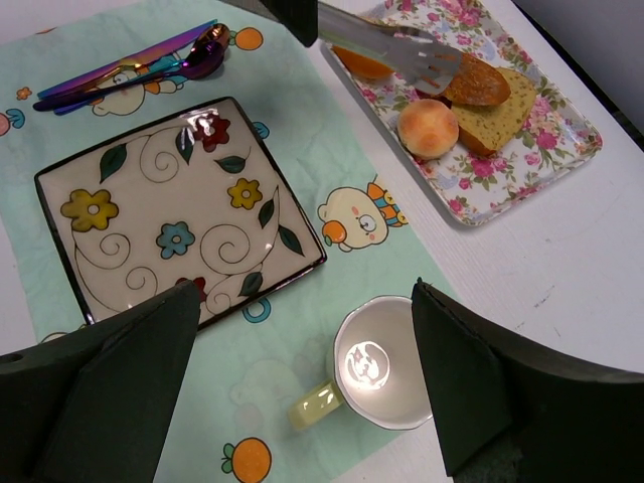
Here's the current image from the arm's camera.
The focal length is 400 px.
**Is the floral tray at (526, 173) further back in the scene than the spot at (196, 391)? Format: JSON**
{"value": true}

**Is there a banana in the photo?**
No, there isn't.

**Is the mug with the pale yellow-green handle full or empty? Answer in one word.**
Empty

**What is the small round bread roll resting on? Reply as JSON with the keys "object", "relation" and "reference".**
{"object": "round bread roll", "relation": "on", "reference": "pink floral tray"}

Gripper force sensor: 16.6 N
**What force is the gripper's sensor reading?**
16.6 N

